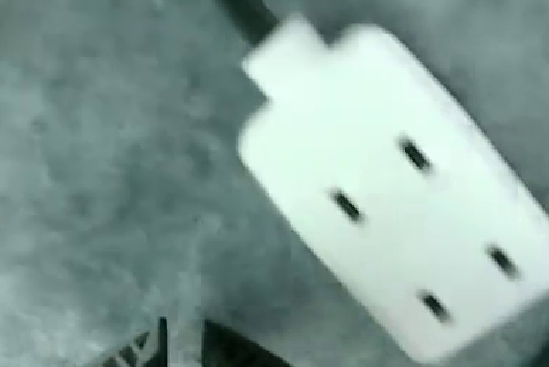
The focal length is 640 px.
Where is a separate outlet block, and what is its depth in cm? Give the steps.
Location: (377, 166)
Edge pixels: (273, 36), (501, 325)
Size in pixels = sqrt((501 - 273)**2 + (325 - 36)**2) = 368 px
Real size ~ 5.5 cm
Distance = focal length * real size / size in pixels = 640 * 5.5 / 368 = 9.6 cm
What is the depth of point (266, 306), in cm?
12.2
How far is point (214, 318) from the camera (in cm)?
12.3
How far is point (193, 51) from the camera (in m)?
0.109
